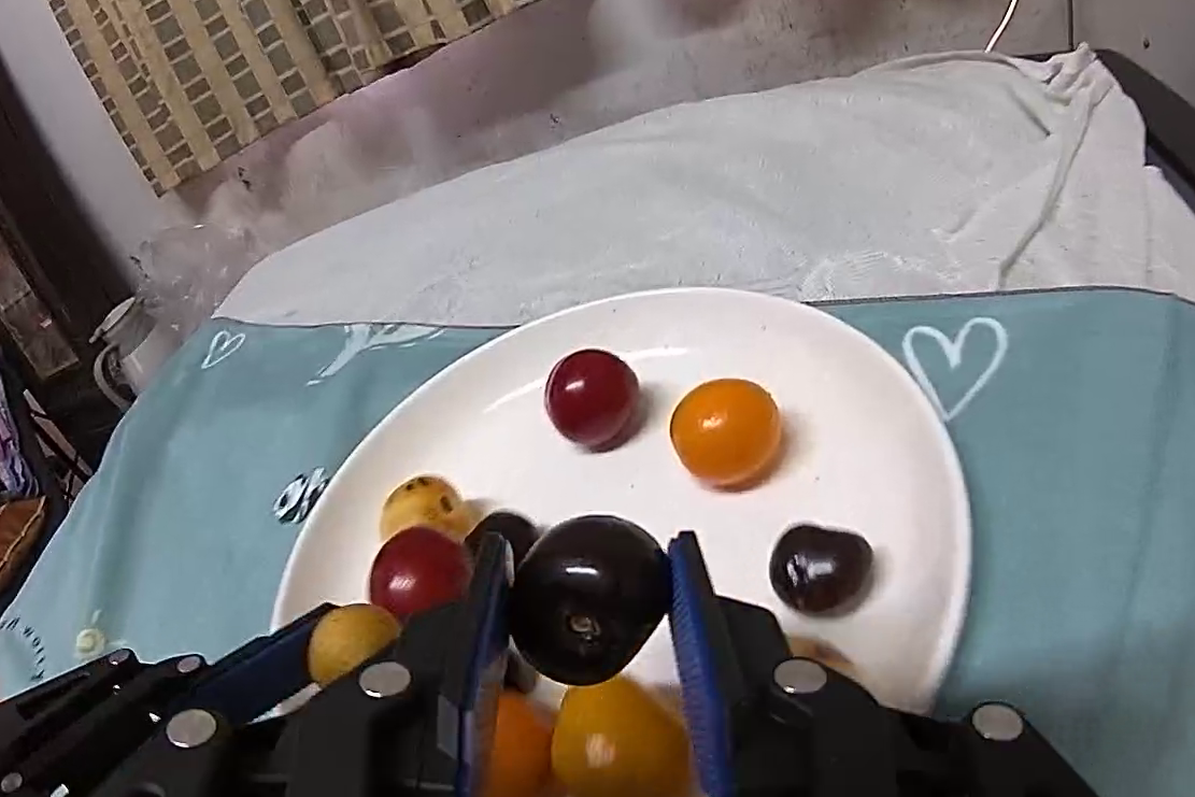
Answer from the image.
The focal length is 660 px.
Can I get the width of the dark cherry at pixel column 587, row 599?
roughly 0.026 meters
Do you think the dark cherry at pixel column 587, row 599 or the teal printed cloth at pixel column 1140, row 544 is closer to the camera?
the dark cherry
